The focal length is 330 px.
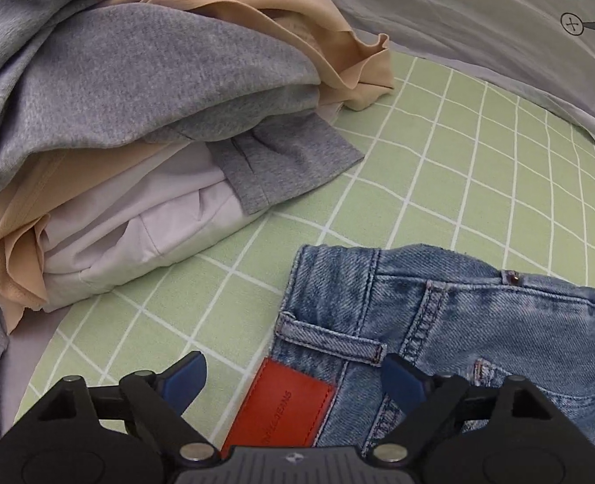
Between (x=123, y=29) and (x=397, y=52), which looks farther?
(x=397, y=52)

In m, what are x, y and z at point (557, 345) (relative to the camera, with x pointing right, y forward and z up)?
(0.138, 0.127, -0.048)

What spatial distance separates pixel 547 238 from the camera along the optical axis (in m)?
0.188

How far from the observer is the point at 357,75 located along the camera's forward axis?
0.211 meters

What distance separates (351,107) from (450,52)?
0.531 ft

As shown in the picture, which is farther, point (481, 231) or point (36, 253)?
point (481, 231)

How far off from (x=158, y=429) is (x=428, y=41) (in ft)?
1.273

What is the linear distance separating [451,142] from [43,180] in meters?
0.265

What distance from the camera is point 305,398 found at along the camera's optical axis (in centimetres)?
14.1

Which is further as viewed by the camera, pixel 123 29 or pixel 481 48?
pixel 481 48

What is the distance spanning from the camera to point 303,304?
6.01 inches

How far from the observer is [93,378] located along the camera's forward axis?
0.515 feet

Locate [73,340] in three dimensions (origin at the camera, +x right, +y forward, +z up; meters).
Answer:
(-0.145, 0.169, -0.058)

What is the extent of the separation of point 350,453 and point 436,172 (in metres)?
0.205

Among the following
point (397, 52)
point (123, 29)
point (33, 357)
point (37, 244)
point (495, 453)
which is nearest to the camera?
point (495, 453)

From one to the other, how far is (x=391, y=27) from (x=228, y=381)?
1.193ft

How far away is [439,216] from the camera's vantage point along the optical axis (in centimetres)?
19.8

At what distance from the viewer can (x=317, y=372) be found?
147 millimetres

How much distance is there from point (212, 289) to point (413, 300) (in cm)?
10.9

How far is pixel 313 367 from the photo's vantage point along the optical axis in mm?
148

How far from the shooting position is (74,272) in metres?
0.156

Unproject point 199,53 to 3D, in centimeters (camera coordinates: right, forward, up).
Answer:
(-4.2, 12.3, 8.4)

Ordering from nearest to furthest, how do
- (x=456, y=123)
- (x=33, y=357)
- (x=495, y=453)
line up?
(x=495, y=453)
(x=33, y=357)
(x=456, y=123)
